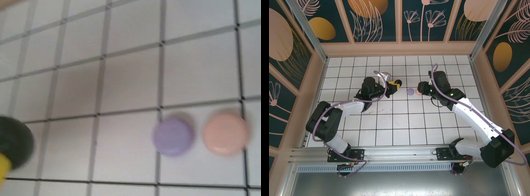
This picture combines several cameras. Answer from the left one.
**What's the depth of the lilac case located at <173, 135> in this frame?
(a) 0.300 metres
(b) 0.189 metres
(c) 0.476 metres**
a

**Check whether the width of the lilac case located at <173, 135> is under 0.028 metres.
(a) Yes
(b) No**
b

